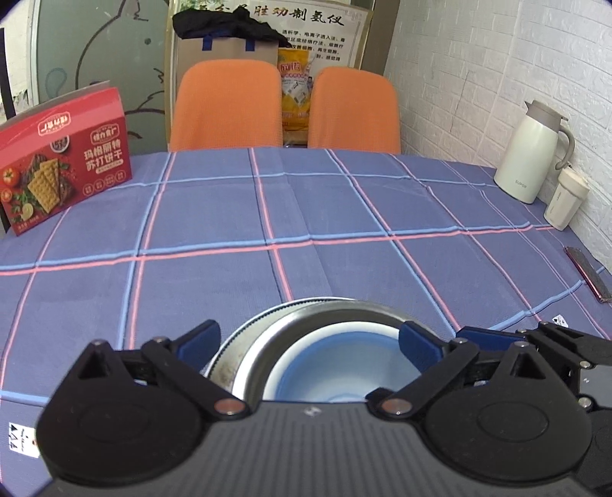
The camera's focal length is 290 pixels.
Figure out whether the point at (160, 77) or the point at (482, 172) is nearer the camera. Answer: The point at (482, 172) sits closer.
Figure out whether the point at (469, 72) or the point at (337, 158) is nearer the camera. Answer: The point at (337, 158) sits closer.
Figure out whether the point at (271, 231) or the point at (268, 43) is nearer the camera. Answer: The point at (271, 231) sits closer.
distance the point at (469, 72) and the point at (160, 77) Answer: I get 1355 millimeters.
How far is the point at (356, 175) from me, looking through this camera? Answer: I'd estimate 487 millimeters.
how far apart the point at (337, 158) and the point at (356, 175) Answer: Somewhere around 71 millimeters.
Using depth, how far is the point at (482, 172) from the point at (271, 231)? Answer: 642 millimeters or so.
